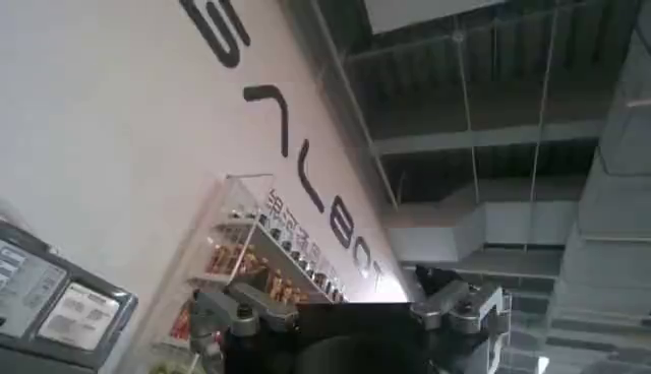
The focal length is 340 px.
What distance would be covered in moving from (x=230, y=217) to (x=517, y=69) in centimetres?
356.6

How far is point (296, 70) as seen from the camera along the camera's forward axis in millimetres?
3103

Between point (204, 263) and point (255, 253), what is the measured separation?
0.285 metres

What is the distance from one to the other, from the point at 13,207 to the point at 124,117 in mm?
604

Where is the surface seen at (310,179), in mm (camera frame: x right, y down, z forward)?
(-180, -136, 3234)

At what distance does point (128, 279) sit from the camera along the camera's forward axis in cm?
161.6

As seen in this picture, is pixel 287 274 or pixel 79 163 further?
pixel 287 274

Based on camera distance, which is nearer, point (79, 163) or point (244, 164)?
point (79, 163)

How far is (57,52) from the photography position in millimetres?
1392

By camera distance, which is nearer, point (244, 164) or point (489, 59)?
point (244, 164)

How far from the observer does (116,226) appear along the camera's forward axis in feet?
5.163

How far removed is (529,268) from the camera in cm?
520.6

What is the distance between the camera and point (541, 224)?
4.550 m

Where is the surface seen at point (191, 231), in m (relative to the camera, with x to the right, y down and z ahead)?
(-0.804, 0.219, 1.961)

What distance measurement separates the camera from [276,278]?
2140 millimetres

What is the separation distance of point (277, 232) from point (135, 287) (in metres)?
0.772

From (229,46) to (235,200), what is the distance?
1090 millimetres

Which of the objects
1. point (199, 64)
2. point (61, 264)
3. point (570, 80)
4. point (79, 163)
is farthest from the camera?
point (570, 80)

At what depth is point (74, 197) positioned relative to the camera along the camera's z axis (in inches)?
55.99

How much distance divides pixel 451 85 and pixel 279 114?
2430 mm

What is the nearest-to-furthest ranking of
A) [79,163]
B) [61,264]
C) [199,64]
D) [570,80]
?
[61,264]
[79,163]
[199,64]
[570,80]

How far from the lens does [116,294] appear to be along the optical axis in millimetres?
645

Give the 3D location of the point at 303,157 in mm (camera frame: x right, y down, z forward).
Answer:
(-241, -340, 3141)
